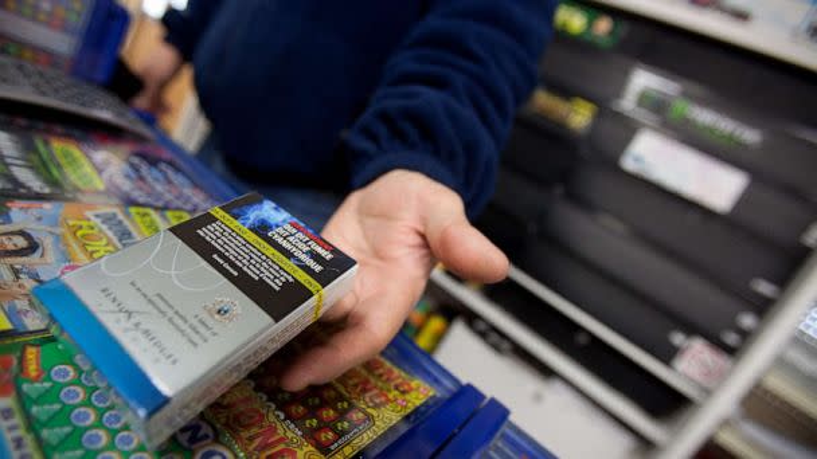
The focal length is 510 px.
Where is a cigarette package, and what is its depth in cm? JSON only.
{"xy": [195, 306], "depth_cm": 15.5}
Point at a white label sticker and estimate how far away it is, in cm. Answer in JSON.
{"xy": [684, 171], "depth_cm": 49.3}
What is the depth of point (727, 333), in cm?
50.2
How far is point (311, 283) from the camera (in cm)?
16.8
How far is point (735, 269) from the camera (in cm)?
48.4
